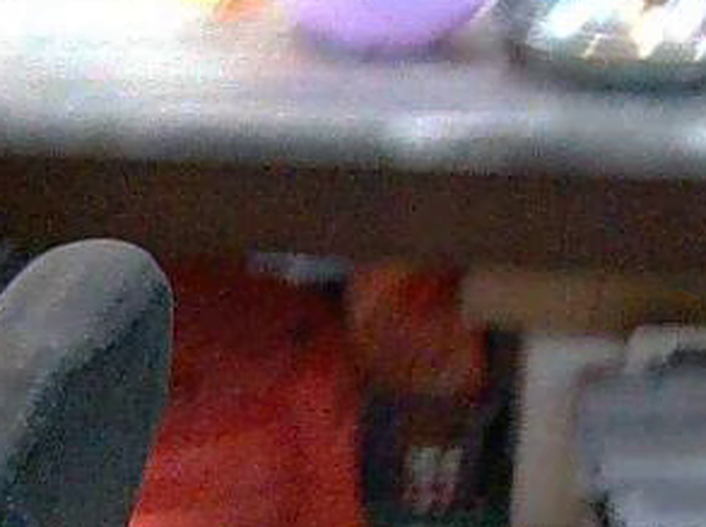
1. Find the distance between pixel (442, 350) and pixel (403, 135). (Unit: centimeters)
67.5 cm
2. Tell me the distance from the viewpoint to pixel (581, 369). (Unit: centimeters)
105.6 cm
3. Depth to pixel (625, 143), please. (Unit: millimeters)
454 mm
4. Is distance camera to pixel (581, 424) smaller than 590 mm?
No
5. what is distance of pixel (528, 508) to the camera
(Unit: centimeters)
117.1 cm
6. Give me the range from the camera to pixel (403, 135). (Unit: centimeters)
46.3 cm
